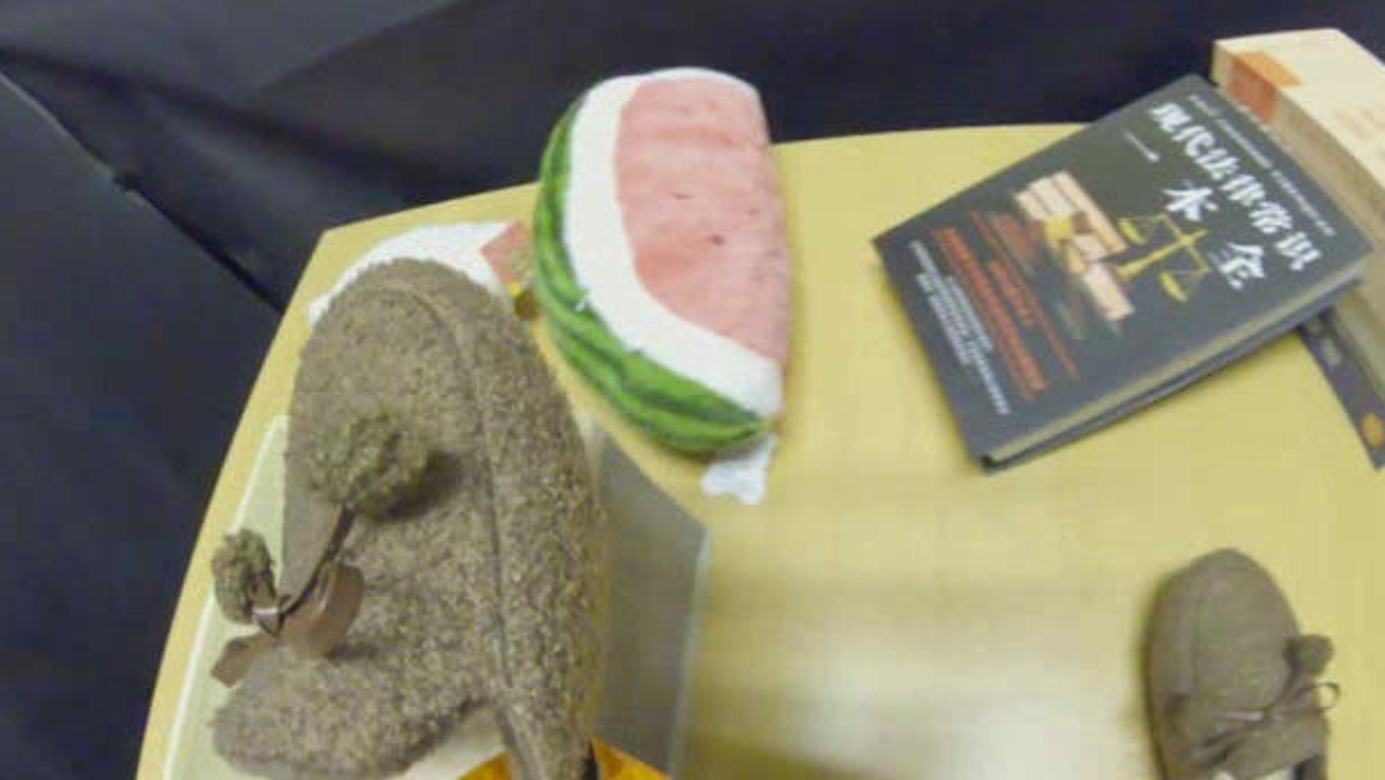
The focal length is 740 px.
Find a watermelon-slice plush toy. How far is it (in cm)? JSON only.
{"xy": [663, 225], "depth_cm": 37.6}
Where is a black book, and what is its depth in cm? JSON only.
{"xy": [1152, 244], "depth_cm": 29.9}
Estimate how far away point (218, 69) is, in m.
0.62
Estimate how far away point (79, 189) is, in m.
0.73
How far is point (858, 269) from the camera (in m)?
0.47
